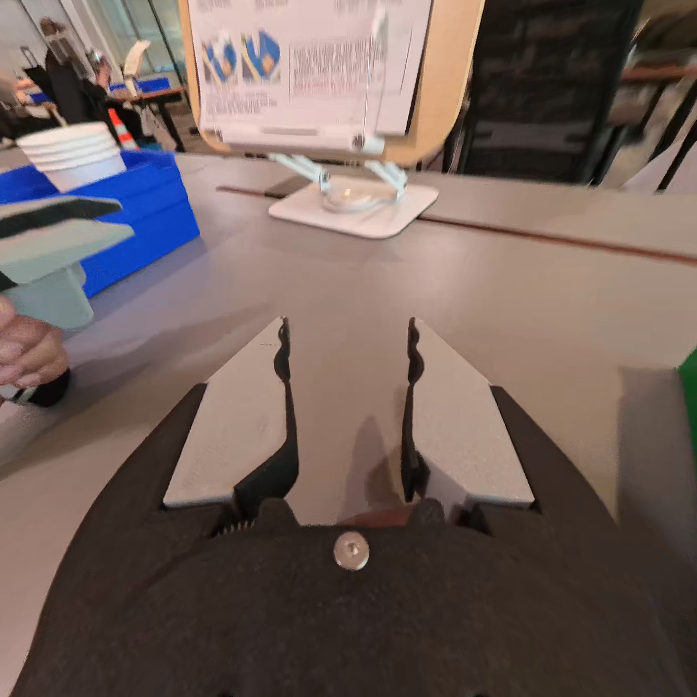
the spot at (x=378, y=319) camera range (centimeters) = 26.8
line length the spot at (x=353, y=421) to the spot at (x=350, y=437) (centimeters) = 1.1
the spot at (x=60, y=218) observed depth (centimeters) = 19.4
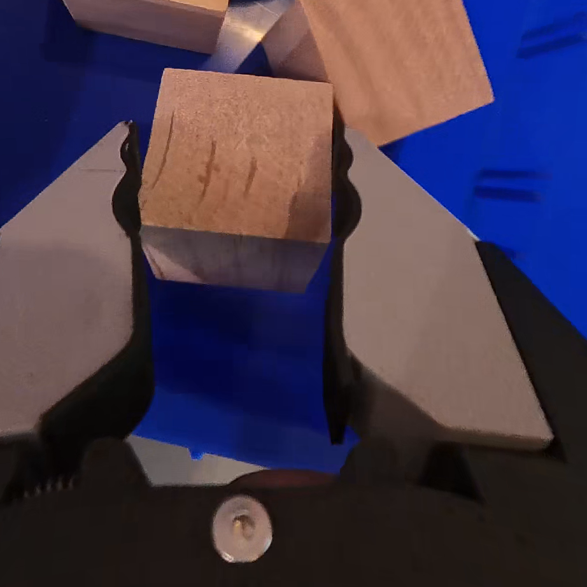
the spot at (x=397, y=395) camera range (centimeters) = 7.3
line length the spot at (x=189, y=300) to the spot at (x=572, y=359) (centimeters) = 14.1
the spot at (x=189, y=300) observed depth (centimeters) = 19.7
